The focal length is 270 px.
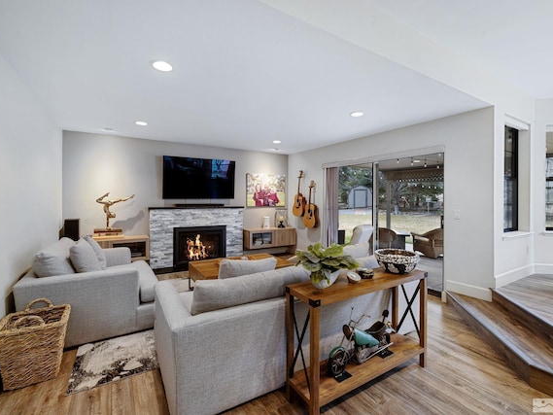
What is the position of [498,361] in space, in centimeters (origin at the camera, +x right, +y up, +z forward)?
(186, -129, 224)

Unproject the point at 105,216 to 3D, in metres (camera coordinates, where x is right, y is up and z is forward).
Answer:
(-3.05, -0.16, 4.88)

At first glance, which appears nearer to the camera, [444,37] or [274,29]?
[274,29]

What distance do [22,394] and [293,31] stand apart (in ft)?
10.3

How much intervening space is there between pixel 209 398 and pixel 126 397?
70 cm

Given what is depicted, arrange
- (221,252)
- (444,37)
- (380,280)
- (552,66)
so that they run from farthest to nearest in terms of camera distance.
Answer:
1. (221,252)
2. (552,66)
3. (444,37)
4. (380,280)

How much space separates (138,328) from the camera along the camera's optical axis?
109 inches

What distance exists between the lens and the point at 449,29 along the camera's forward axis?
228cm

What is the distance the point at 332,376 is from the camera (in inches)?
70.9

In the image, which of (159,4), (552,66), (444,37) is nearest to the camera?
(159,4)

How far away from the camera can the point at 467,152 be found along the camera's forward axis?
334cm

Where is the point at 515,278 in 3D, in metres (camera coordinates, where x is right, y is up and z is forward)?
(3.12, -0.93, 3.48)

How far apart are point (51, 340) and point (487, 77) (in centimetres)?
486

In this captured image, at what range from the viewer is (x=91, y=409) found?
177cm

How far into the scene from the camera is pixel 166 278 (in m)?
4.72

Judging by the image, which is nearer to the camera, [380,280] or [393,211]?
[380,280]

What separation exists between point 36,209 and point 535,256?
6467 mm

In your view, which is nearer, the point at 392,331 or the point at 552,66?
the point at 392,331

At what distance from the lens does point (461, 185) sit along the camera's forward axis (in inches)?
135

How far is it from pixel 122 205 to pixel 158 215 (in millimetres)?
653

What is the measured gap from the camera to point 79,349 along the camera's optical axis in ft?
8.14

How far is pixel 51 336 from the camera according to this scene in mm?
2067

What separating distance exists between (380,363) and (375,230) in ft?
9.91
